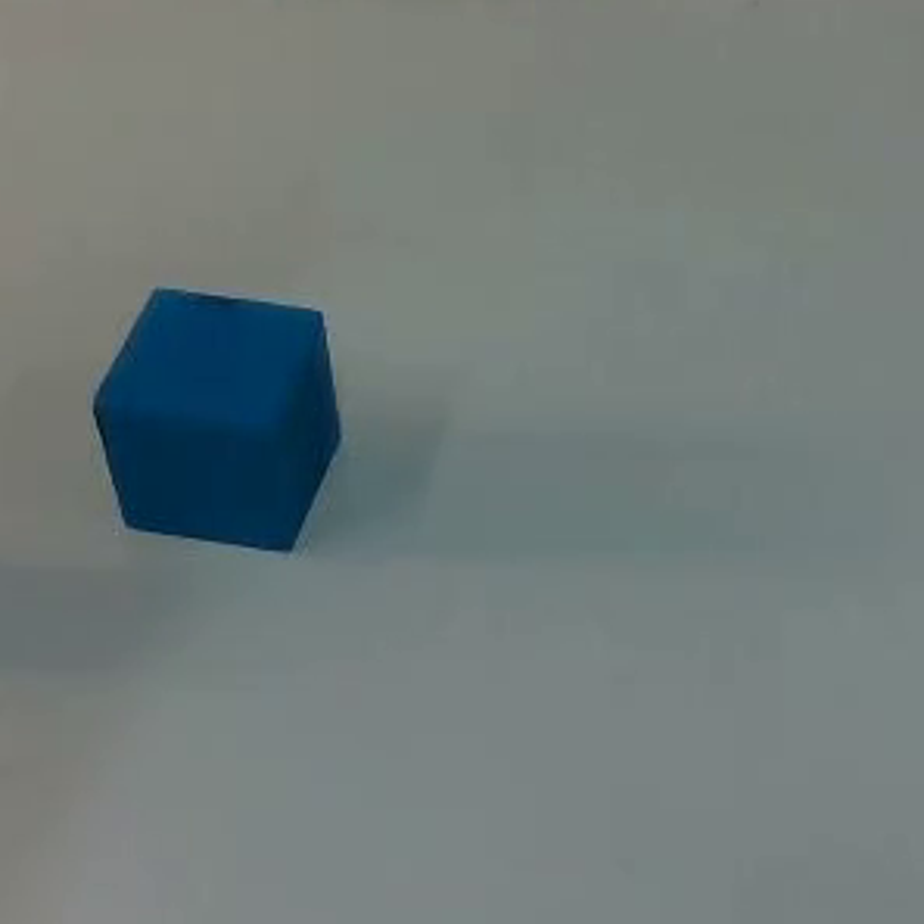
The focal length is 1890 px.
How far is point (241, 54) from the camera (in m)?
0.695
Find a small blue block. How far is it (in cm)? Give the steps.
Pixel: (213, 406)
Opposite edges: (199, 535), (235, 298)
Apparent span = √((235 − 199)² + (535 − 298)²) = 240 px
Actual span ≈ 6.6 cm
Depth = focal length × actual span / apparent span = 1890 × 6.6 / 240 = 52.0 cm
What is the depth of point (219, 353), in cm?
51.3
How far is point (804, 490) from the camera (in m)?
0.543
